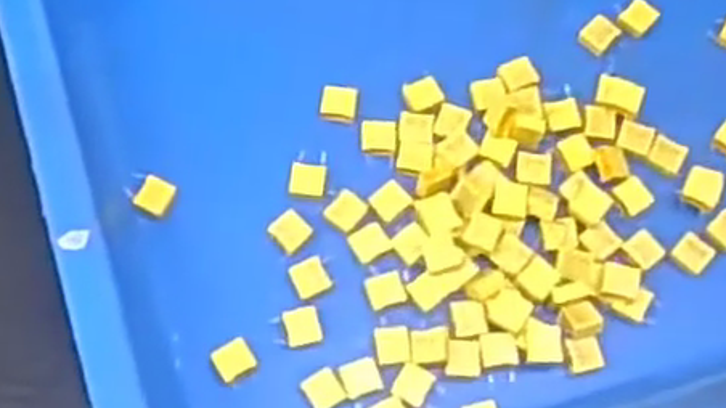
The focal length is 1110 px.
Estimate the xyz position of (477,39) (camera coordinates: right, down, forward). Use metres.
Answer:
(0.046, -0.066, 0.446)

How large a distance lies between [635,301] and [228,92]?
0.566 feet

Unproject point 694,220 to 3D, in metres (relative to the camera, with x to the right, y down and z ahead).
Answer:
(0.125, 0.006, 0.421)

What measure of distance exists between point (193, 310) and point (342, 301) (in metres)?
0.054

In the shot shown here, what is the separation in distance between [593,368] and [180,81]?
19.0 cm

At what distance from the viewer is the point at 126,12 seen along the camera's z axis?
1.442ft

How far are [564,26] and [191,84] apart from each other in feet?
0.500

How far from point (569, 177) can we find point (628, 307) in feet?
0.178

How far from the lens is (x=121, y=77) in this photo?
42.9 centimetres

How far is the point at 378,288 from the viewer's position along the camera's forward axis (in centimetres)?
40.6

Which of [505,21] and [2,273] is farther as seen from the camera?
[505,21]

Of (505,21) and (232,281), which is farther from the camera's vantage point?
(505,21)

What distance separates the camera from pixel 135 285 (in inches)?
15.94

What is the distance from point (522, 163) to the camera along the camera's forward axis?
42.6cm

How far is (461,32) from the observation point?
0.448 meters

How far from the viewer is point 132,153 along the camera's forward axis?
419mm

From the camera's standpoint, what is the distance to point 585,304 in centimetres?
40.5

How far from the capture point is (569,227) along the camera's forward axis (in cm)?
41.7

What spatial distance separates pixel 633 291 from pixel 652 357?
0.025 meters

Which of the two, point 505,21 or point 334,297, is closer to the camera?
point 334,297

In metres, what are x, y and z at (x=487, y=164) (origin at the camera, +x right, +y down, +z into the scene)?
(0.047, -0.015, 0.422)
